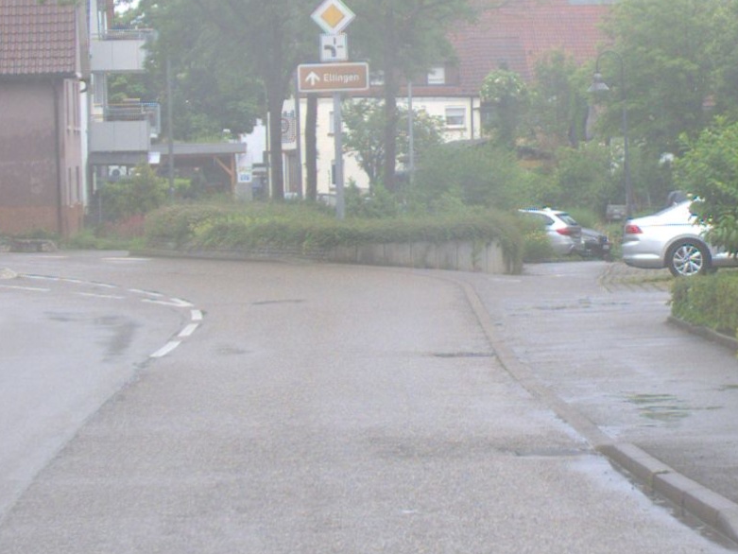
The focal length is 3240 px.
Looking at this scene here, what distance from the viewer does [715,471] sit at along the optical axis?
17.1m

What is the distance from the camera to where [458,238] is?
5890 centimetres

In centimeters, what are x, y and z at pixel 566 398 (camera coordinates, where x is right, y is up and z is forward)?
(145, -88, 2381)

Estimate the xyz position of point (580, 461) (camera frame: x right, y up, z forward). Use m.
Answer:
(1.24, -1.07, 18.96)

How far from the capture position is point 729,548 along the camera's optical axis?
46.8ft

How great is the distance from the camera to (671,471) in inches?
676

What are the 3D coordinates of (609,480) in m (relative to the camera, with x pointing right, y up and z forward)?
(1.29, -1.08, 17.41)

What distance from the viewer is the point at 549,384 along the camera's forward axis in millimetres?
25823

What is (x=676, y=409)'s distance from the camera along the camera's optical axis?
22523mm

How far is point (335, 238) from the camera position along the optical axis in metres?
59.4

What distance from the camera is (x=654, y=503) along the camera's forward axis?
1621cm

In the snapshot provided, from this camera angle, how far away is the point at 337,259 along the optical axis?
58.7 m
